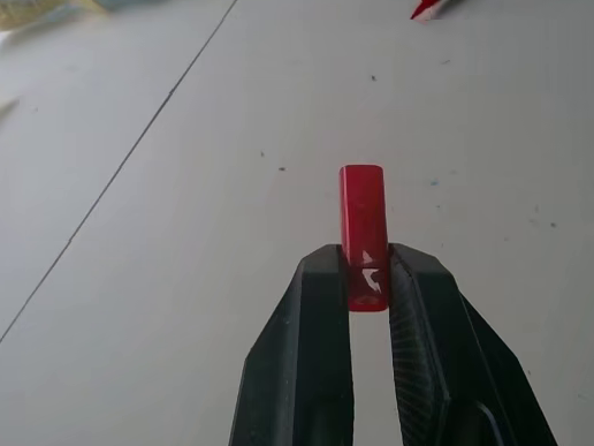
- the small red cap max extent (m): 0.034
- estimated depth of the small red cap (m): 0.099
